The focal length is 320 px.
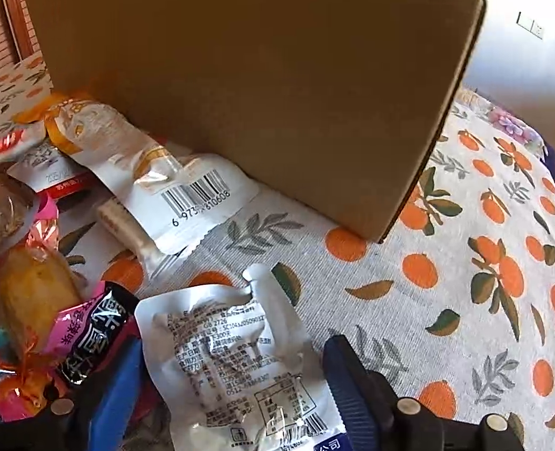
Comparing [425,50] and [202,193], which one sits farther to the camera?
[202,193]

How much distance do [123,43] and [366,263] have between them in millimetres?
169

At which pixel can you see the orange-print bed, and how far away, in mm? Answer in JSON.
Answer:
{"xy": [481, 310], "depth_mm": 136}

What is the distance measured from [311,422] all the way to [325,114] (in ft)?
0.367

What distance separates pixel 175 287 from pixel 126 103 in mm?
132

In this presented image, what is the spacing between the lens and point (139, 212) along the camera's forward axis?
125 mm

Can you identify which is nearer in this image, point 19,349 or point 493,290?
point 19,349

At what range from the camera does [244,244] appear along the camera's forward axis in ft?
0.481

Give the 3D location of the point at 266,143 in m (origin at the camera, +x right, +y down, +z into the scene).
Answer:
(-0.005, -0.038, 0.148)

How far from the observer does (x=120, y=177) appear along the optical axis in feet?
0.446

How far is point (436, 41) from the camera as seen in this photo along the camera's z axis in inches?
2.99

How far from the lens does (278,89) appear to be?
12.2 cm

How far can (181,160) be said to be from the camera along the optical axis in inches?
6.06

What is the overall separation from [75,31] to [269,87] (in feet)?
0.477

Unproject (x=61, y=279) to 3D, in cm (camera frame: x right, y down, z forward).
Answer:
(-7.8, 1.8, 9.8)

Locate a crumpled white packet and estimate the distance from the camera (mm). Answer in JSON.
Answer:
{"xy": [244, 383], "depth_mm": 103}

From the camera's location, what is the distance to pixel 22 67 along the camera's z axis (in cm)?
30.6

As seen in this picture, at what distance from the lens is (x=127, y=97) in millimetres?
178

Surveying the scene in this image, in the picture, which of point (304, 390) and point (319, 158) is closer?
point (304, 390)
